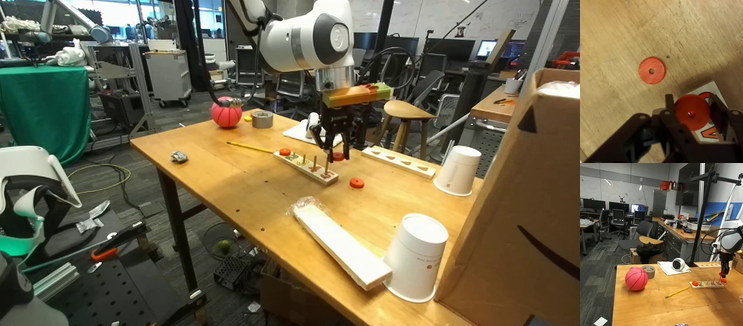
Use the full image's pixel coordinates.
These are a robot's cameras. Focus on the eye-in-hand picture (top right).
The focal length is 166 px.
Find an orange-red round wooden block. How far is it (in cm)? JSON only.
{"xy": [693, 104], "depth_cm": 15.8}
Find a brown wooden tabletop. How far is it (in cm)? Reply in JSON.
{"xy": [606, 34], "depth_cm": 23.2}
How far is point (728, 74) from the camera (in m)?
0.222
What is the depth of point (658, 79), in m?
0.224
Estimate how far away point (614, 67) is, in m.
0.239
